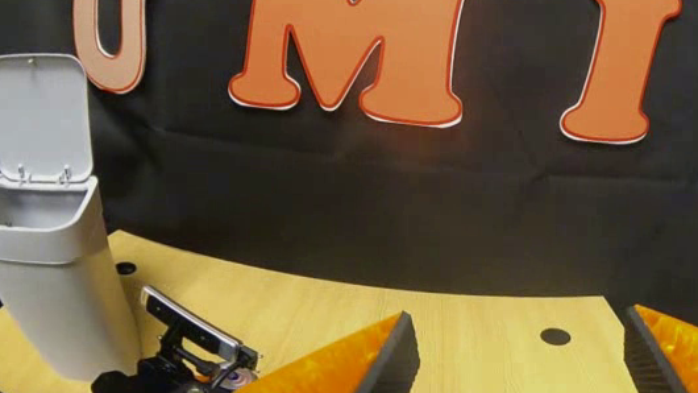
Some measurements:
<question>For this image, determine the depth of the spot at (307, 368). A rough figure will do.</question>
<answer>12 cm</answer>
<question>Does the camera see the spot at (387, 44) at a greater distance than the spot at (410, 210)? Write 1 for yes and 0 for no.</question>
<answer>0</answer>
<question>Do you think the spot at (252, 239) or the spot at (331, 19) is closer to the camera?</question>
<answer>The spot at (331, 19)</answer>
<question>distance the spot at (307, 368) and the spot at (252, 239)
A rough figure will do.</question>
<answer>67 cm</answer>
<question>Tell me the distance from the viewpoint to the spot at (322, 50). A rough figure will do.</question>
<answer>56 cm</answer>
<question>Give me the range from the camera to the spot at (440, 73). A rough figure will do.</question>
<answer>55 cm</answer>
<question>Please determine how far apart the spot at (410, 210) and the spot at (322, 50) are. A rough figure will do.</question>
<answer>31 cm</answer>
